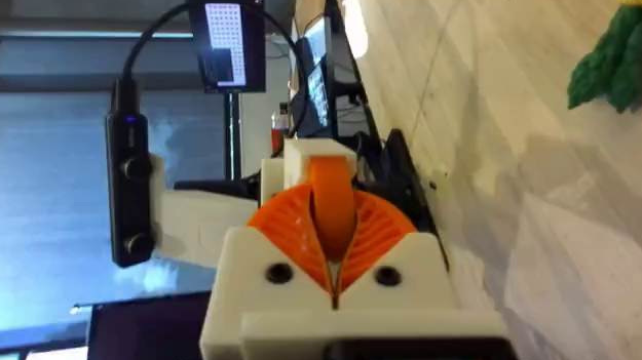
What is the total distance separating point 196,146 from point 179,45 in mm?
1212

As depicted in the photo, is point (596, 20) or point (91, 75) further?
point (91, 75)

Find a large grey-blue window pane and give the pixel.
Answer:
(53,149)

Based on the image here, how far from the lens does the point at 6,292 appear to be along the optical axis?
1967 millimetres

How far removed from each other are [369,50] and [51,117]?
9.592 ft

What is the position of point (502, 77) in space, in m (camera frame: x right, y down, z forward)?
(0.145, -0.082, 0.296)

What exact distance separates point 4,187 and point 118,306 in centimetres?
146.6

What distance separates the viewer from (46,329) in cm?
190.0

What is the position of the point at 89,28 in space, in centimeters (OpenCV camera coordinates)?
(-200.6, -132.4, 325.8)

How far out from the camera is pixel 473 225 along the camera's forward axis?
34.9 centimetres

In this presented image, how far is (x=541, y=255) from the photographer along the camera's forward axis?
26.8cm

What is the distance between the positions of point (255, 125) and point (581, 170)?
9.255 feet

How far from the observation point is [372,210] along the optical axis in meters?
0.175

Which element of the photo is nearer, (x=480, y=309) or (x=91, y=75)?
(x=480, y=309)

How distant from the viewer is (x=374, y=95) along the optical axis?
596 millimetres

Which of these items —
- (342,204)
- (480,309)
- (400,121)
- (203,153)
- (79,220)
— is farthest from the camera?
(203,153)

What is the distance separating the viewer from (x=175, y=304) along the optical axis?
5.153 ft

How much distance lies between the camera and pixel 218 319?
4.71 inches
